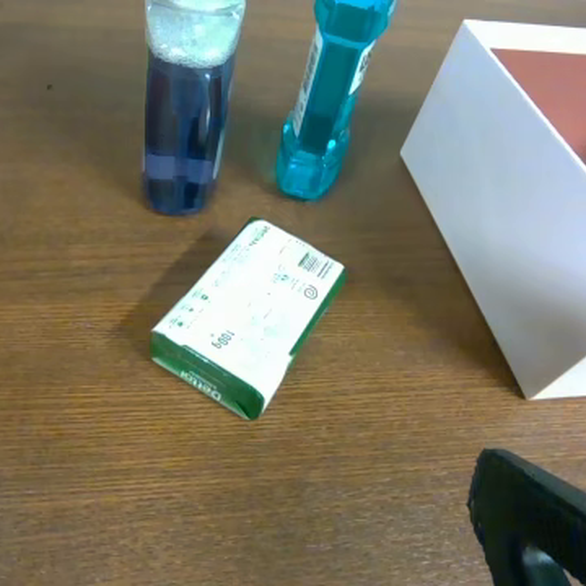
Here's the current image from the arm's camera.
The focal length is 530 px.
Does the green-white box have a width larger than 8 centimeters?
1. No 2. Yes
1.
